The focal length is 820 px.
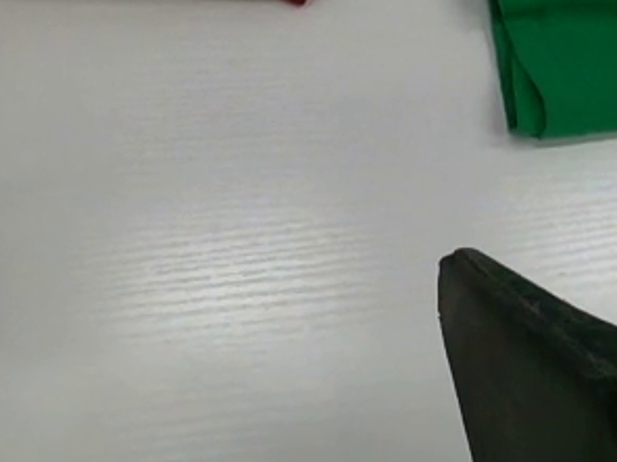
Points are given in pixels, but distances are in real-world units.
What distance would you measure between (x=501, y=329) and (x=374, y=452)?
0.219 m

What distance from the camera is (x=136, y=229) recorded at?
1.108 feet

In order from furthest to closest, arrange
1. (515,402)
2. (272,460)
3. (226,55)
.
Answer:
(226,55) > (272,460) > (515,402)

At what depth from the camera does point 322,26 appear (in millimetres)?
354

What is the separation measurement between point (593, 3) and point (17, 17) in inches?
9.76

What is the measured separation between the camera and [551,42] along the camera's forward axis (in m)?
0.342

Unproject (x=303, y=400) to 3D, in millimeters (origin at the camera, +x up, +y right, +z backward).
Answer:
(-67, -3, -329)

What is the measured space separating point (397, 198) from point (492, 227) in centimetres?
4.1

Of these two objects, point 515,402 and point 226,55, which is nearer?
point 515,402

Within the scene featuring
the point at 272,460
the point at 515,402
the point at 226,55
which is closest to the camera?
the point at 515,402

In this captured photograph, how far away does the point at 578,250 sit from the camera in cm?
34.1

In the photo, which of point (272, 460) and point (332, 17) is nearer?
point (272, 460)

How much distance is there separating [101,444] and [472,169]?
0.616 feet

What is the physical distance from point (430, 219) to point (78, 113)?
6.16 inches

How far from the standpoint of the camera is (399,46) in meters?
0.353

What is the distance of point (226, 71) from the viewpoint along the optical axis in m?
0.350

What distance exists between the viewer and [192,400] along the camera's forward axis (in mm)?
327

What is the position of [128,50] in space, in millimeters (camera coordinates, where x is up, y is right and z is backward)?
(79, -79, -350)

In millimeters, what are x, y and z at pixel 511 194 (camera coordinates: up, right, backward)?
(16, 83, -344)

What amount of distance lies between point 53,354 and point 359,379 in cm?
12.4

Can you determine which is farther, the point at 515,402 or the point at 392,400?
the point at 392,400

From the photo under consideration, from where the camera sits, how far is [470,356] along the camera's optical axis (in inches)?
5.35

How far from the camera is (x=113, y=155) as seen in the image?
13.48 inches
